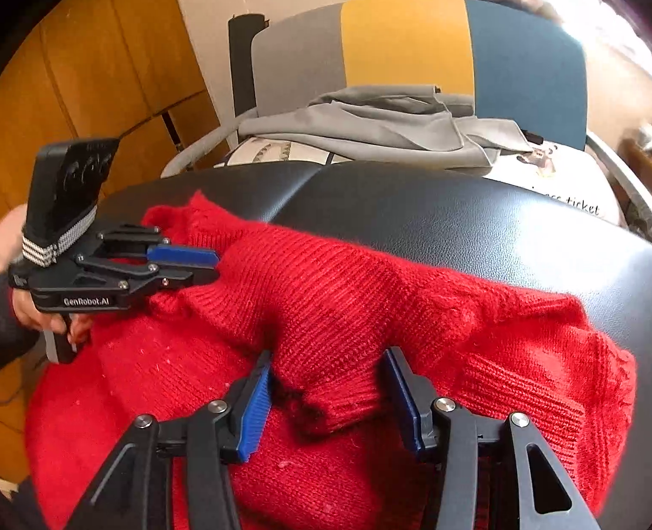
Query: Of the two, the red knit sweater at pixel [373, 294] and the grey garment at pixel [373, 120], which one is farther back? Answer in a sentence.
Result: Of the pair the red knit sweater at pixel [373, 294] and the grey garment at pixel [373, 120], the one farther out is the grey garment.
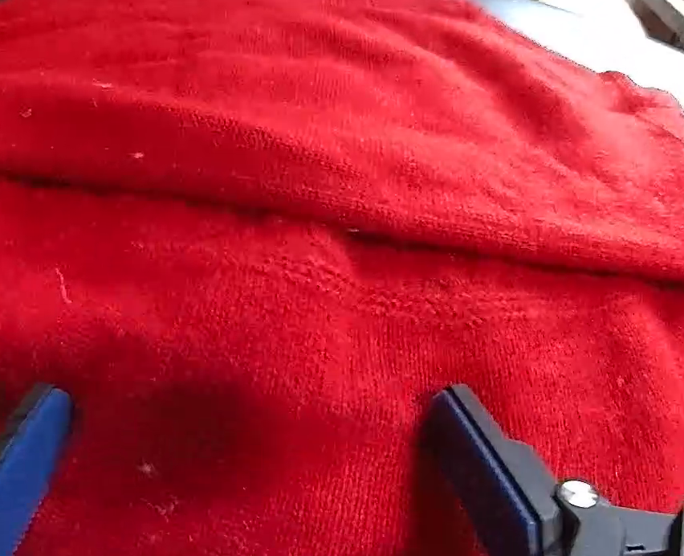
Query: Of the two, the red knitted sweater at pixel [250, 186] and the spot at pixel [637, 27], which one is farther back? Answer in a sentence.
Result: Of the pair the red knitted sweater at pixel [250, 186] and the spot at pixel [637, 27], the one farther out is the spot at pixel [637, 27].
